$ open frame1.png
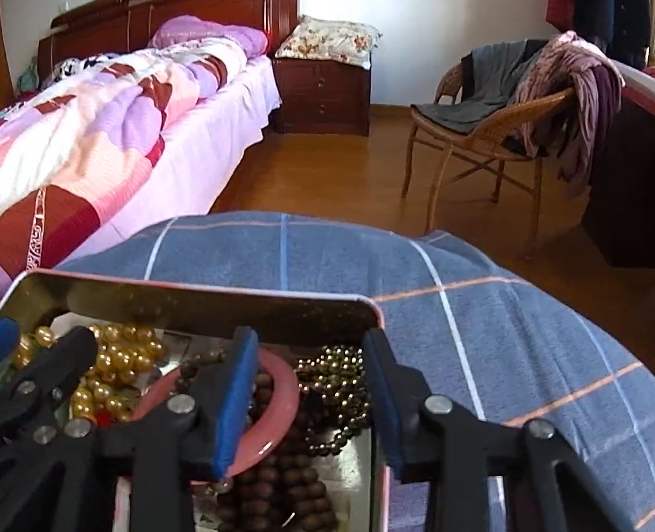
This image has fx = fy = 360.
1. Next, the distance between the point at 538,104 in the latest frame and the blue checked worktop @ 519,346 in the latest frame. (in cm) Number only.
78.4
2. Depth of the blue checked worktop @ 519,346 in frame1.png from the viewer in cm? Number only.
17.2
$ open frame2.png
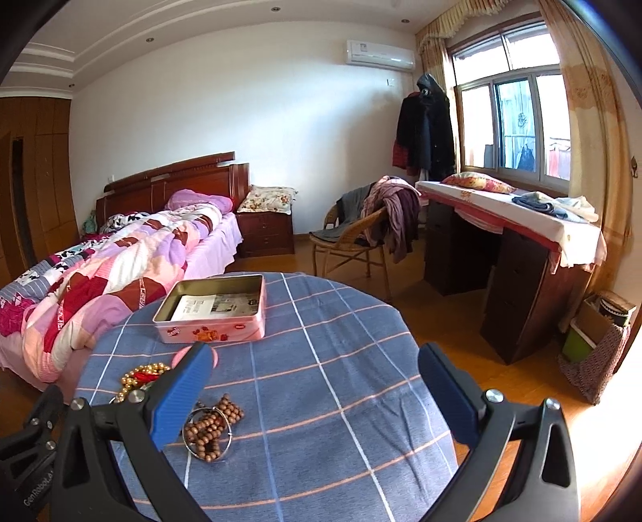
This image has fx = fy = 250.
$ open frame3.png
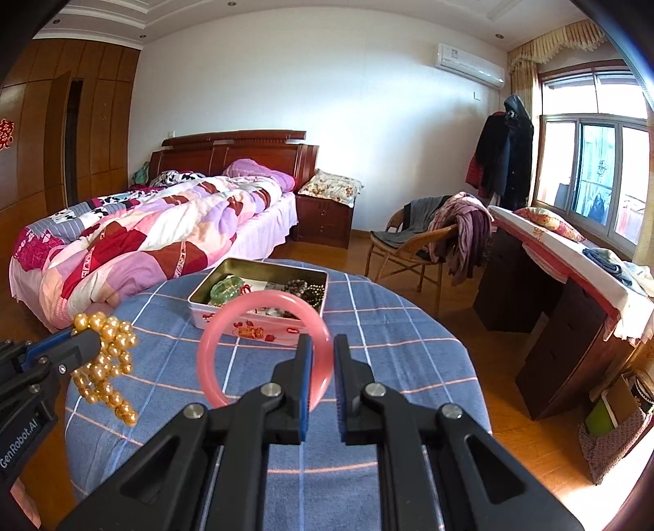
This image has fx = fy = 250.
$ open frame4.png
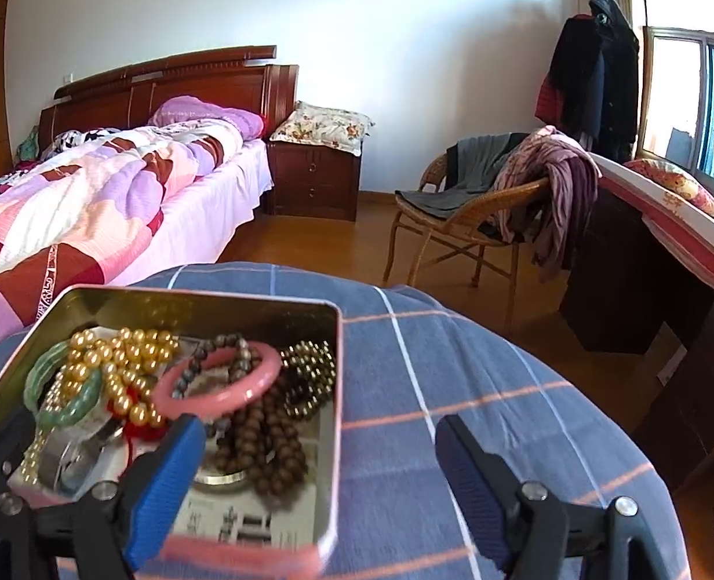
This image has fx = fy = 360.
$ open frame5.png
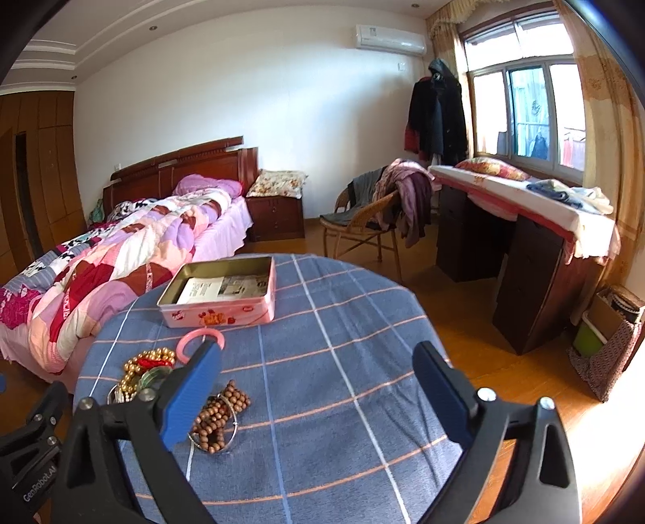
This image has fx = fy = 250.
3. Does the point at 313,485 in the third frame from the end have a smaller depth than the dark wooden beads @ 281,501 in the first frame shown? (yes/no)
no
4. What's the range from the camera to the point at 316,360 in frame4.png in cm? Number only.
20.0
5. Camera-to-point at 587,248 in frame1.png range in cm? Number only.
117.9
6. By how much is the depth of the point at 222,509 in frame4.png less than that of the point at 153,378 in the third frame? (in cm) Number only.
11.1
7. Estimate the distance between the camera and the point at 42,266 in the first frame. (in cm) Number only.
39.7
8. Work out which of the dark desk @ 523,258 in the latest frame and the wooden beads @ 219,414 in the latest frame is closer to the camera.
wooden beads
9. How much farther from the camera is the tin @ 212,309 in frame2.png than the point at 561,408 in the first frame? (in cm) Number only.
32.1
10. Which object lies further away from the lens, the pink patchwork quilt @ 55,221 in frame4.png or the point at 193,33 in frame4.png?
point at 193,33 in frame4.png
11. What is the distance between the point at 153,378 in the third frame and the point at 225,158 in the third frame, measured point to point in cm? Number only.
251.9
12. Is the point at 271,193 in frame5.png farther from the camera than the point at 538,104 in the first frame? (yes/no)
yes
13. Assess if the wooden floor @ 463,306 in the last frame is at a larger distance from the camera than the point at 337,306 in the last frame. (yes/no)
yes
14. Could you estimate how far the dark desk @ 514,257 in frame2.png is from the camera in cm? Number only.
83.3
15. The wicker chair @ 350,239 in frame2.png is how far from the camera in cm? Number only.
129.5
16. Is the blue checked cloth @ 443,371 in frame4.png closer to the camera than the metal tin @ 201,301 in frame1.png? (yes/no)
no
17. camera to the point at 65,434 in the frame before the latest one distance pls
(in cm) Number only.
12.5
